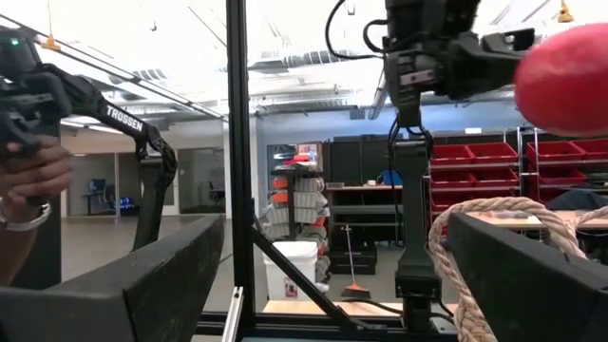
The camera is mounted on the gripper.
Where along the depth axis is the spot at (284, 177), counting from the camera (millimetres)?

I'd say 2632 millimetres.

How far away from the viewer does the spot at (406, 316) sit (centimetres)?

Maybe 61.9 centimetres.

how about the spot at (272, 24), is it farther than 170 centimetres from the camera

yes

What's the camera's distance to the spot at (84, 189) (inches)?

Estimated at 198.2 inches.

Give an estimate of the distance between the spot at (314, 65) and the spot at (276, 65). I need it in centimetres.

About 49.3 centimetres apart.

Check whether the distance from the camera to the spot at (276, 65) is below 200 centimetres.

no

